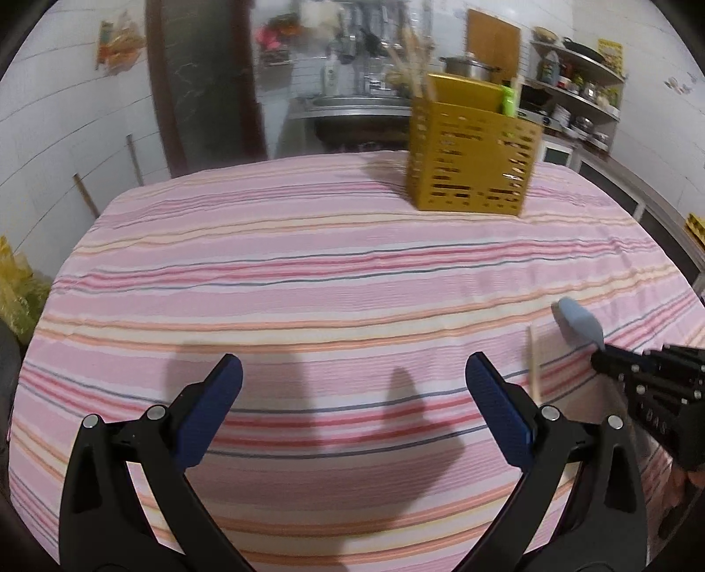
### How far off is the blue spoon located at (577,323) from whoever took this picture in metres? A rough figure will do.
0.18m.

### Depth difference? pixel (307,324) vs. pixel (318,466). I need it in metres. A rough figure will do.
0.07m.

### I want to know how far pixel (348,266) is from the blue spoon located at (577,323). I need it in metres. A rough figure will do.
0.22m.

